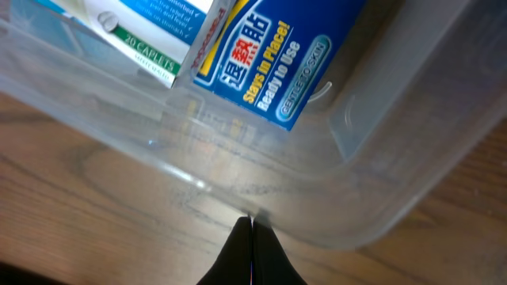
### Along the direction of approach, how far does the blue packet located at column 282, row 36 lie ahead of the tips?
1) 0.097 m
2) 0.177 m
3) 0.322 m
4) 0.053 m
4

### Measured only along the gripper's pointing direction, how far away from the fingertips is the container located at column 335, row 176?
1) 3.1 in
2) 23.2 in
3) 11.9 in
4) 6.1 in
1

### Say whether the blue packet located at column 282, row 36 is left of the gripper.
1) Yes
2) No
2

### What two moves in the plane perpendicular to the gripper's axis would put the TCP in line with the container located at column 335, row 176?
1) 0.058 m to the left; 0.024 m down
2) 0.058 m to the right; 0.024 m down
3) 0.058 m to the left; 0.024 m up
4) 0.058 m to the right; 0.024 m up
2

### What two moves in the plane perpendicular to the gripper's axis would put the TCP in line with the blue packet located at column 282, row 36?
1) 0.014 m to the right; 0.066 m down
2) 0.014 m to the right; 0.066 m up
2

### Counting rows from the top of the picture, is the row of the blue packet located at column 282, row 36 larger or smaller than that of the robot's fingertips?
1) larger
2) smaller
2

